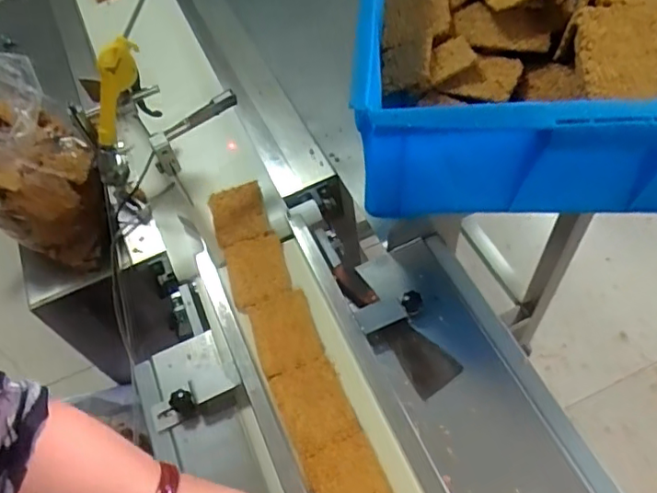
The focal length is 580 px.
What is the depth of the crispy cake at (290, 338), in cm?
64.2
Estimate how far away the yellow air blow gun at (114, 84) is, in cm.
72.7
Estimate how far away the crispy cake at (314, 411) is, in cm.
59.1
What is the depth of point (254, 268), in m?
0.668
